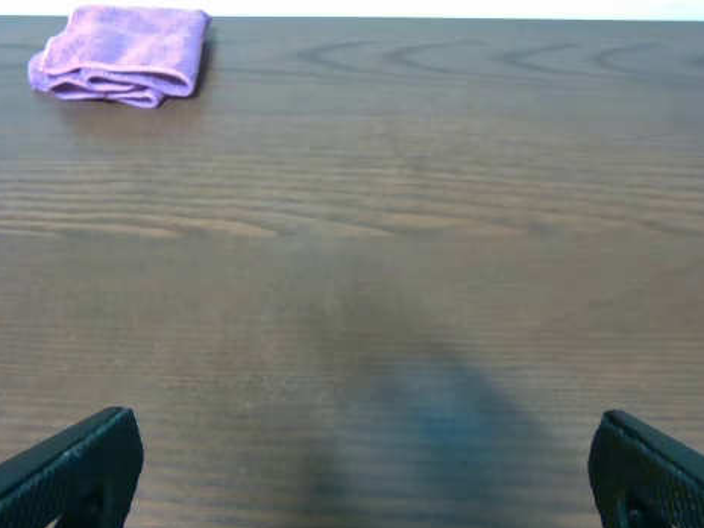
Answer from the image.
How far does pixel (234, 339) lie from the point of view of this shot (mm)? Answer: 261 mm
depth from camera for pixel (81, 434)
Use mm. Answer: 80 mm
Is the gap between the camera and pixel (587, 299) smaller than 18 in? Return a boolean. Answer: True
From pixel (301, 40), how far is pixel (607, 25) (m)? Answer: 0.34 m
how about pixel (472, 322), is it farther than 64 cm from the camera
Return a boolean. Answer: False
